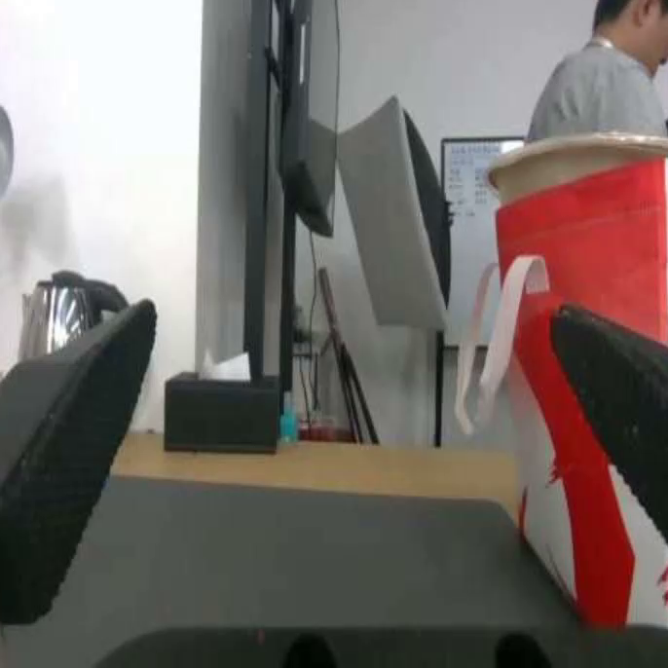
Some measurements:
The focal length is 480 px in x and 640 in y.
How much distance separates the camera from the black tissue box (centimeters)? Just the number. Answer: 84.8
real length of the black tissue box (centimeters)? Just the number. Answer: 20.2
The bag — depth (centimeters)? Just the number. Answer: 31.7
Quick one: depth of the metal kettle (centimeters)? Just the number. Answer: 85.9
